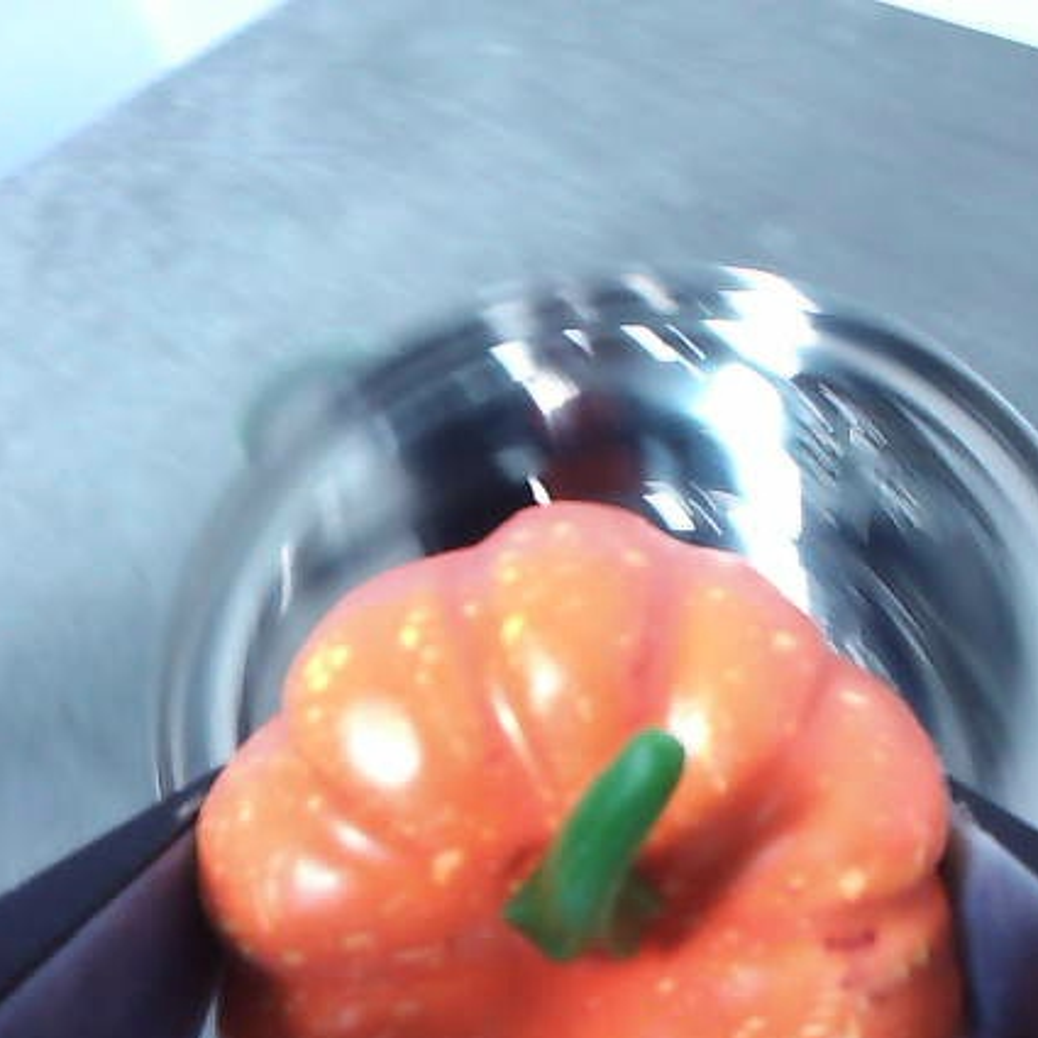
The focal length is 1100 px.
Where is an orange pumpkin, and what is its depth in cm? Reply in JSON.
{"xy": [587, 904], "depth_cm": 8.3}
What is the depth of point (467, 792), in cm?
8.7
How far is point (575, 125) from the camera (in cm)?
63.2
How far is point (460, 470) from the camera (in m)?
0.353
